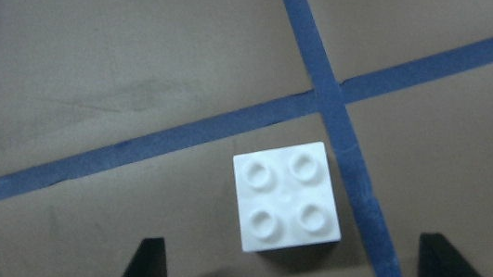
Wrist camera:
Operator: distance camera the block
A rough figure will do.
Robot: 0.14 m.
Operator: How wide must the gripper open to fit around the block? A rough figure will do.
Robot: 0.03 m.
